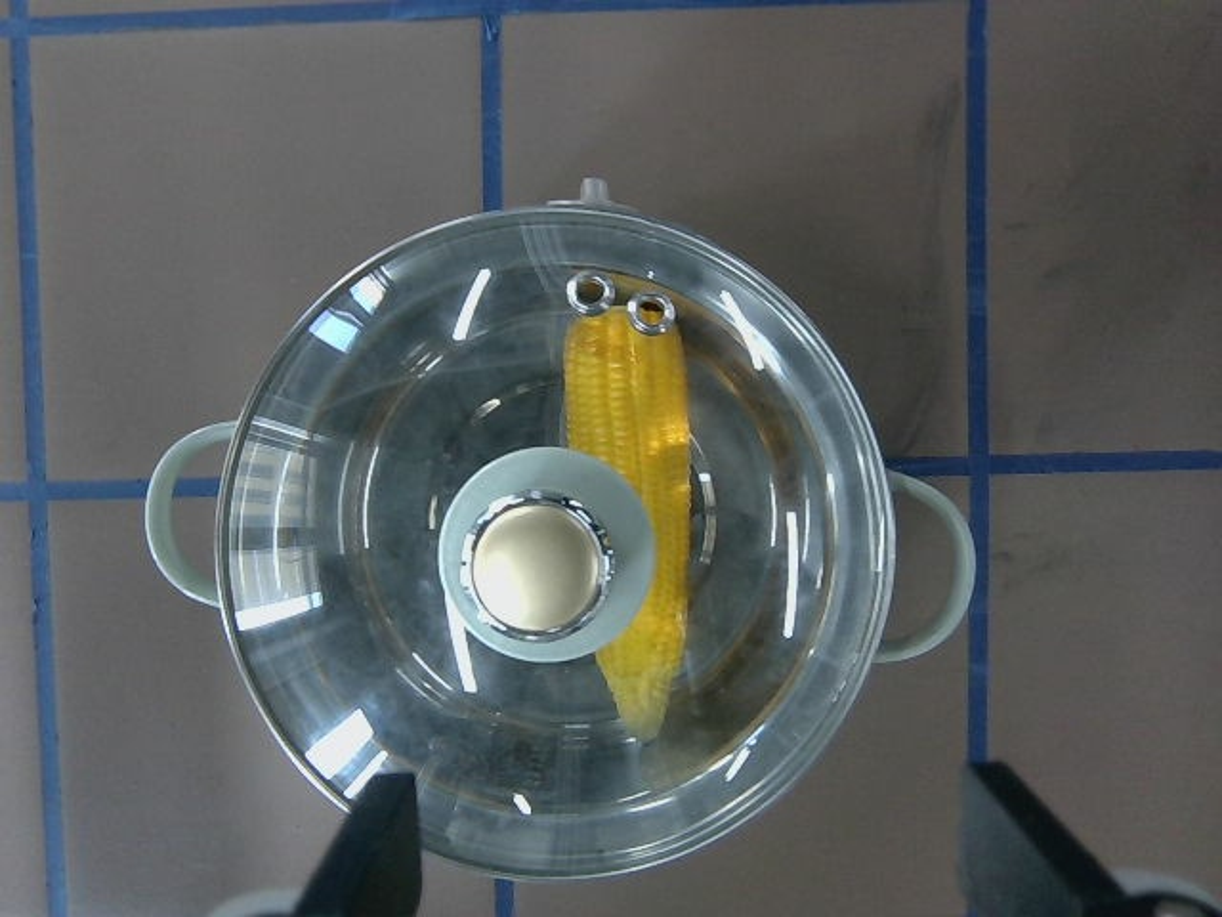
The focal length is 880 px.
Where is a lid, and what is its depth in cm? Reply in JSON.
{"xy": [554, 533], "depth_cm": 25.7}
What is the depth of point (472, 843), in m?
0.325
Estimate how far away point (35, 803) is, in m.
0.461
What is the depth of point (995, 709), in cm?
44.6
